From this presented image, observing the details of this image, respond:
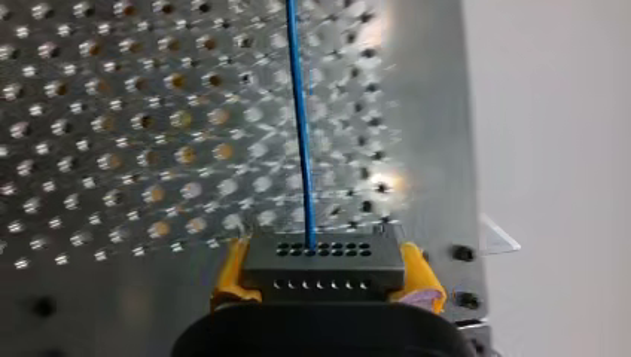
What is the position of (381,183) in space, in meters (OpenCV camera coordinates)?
(0.039, -0.004, 0.268)

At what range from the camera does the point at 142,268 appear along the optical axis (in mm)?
249

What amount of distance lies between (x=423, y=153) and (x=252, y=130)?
10.3cm

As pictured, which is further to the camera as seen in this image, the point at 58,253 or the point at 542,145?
the point at 542,145

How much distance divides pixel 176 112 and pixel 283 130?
5.9 cm

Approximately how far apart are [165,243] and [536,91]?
25.5 centimetres

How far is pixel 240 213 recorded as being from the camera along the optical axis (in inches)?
10.05

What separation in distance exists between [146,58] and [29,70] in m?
0.059

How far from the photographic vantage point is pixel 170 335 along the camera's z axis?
253mm

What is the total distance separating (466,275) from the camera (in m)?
0.281

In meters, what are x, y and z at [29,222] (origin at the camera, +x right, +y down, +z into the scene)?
(-0.152, 0.017, 0.238)

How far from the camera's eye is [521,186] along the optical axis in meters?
0.307

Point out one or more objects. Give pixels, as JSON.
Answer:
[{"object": "black connector", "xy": [320, 268]}, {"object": "blue cable", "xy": [299, 134]}]

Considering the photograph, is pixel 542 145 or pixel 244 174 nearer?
pixel 244 174

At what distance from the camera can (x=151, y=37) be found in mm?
241

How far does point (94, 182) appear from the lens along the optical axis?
24.2 cm

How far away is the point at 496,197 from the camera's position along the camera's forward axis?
30.6 cm
